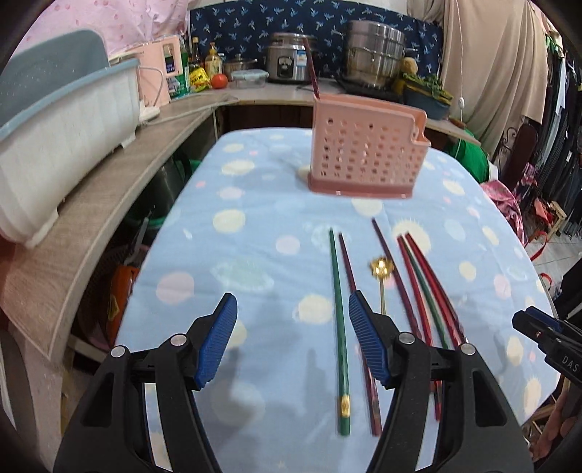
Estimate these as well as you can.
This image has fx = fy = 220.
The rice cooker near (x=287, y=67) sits 761 mm from the camera.
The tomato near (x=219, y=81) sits 757 mm from the camera.
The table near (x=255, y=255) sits 258 mm from the camera.
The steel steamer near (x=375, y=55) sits 635 mm from the camera.
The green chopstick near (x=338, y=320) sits 206 mm from the camera.
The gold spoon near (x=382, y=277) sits 241 mm from the camera.
